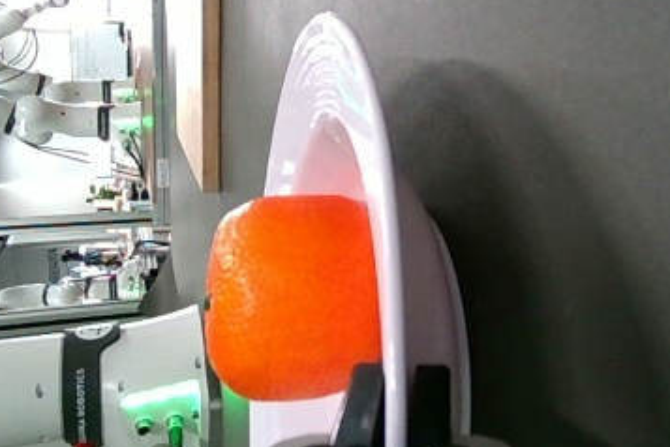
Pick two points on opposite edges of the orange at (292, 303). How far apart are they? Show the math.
Real size ≈ 5.7 cm
Endpoints: (292, 196), (292, 399)
Size in pixels = 399 - 196 = 203 px
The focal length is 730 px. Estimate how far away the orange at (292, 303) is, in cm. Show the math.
Distance = focal length · real size / size in pixels = 730 · 5.7 / 203 = 20.5 cm
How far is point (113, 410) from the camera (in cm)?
70.6
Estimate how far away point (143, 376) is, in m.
0.720
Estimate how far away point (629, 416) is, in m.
0.143
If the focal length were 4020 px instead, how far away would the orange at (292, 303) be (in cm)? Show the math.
Distance = focal length · real size / size in pixels = 4020 · 5.7 / 203 = 112.9 cm
